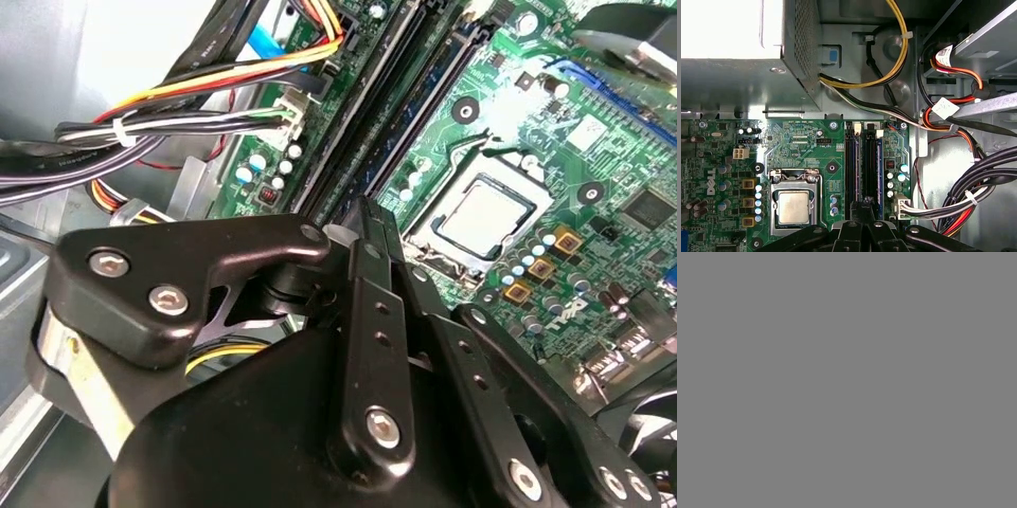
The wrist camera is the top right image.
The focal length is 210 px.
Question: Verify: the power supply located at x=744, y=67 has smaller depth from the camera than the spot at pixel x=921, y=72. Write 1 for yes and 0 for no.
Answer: 1

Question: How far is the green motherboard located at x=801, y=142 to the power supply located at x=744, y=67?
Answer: ~13.5 centimetres

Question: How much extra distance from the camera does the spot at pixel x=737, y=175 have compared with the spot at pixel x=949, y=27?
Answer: ~3.7 centimetres

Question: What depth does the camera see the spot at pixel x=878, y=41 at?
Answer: ~23.2 centimetres

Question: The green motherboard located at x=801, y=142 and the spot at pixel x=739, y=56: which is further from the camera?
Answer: the green motherboard located at x=801, y=142

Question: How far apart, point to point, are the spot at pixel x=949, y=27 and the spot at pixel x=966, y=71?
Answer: ~4.8 centimetres

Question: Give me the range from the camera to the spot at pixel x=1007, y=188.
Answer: ~23.8 centimetres

